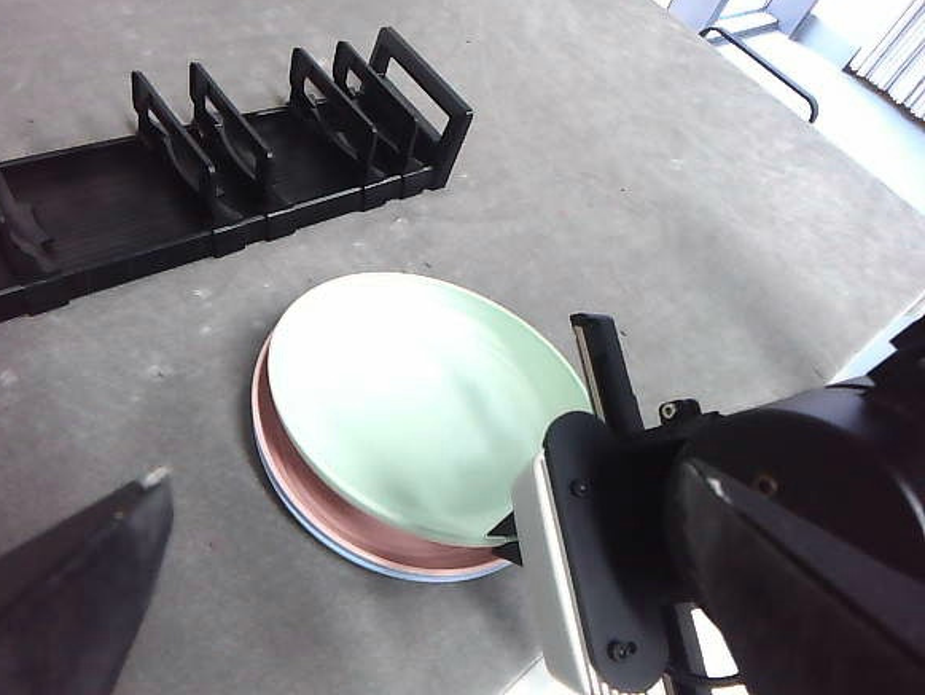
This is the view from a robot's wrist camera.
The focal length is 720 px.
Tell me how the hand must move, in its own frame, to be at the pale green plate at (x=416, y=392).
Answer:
0.8 centimetres left / 13.5 centimetres down / 30.3 centimetres forward
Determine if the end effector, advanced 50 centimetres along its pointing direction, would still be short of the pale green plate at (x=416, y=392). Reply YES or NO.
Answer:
NO
